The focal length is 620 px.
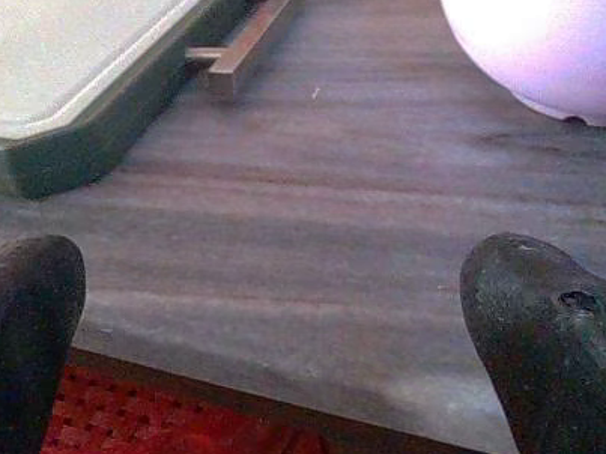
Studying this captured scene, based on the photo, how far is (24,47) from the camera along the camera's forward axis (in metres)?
0.276

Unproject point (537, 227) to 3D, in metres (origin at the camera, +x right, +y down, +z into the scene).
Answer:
(0.073, 0.000, 0.200)

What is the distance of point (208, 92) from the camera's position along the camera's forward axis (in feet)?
0.900

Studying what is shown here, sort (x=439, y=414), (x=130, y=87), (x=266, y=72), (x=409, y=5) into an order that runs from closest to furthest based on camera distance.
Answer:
1. (x=439, y=414)
2. (x=130, y=87)
3. (x=266, y=72)
4. (x=409, y=5)

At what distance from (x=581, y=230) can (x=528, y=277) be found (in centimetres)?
12.2

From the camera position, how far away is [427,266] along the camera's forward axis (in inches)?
7.38

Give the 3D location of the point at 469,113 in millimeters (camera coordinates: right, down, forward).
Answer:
(66, -45, 254)

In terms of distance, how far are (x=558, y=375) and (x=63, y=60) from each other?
246mm

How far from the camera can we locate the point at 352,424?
0.544 feet

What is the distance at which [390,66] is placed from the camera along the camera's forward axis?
0.290 meters

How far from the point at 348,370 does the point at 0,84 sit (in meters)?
0.187

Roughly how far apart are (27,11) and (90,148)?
15.3 cm

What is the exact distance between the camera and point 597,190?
21.3 cm

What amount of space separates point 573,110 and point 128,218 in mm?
161

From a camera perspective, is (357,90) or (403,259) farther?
(357,90)

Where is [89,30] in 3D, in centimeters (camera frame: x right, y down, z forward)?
(-10.3, -9.5, 28.8)

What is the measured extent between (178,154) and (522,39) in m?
0.128

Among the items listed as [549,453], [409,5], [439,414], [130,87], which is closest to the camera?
[549,453]

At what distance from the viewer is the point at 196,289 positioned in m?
0.182

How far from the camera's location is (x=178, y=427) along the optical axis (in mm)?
425

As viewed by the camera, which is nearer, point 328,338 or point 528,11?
point 328,338

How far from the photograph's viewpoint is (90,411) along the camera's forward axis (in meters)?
0.439
